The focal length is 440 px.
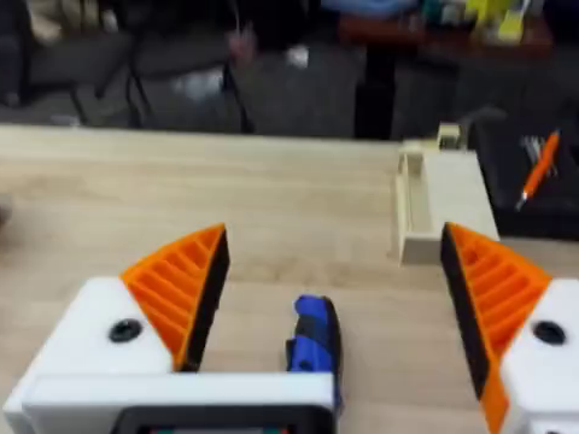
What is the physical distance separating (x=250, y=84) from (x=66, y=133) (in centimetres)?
212.4

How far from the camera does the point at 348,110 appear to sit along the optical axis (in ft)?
8.347

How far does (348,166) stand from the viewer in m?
0.701

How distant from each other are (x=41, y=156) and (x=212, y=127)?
5.635 ft

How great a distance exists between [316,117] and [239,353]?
2.159 meters

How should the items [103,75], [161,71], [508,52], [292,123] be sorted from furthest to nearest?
[292,123] → [161,71] → [103,75] → [508,52]

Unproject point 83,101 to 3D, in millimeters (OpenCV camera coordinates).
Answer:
(-1139, -644, 2552)

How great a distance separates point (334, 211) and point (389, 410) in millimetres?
284

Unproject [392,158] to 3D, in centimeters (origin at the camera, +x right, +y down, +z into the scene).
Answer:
(17.0, -9.6, 71.2)

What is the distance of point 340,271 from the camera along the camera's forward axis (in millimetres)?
547

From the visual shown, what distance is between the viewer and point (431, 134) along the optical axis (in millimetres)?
2295

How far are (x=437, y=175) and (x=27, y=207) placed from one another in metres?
0.588

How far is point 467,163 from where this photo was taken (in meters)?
0.609

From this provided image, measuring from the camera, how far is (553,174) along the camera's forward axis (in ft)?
1.862

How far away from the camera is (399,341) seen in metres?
0.473

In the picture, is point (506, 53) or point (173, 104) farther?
point (173, 104)

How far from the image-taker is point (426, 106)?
250.7cm

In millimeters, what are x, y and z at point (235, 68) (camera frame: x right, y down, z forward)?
(-359, -1009, 3009)

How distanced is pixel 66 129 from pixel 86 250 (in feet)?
1.079

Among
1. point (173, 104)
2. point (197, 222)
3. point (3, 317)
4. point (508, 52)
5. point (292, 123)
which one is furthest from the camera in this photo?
point (173, 104)

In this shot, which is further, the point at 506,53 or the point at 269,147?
the point at 506,53

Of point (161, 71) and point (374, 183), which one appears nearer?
point (374, 183)

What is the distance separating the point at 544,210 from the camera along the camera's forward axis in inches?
20.46
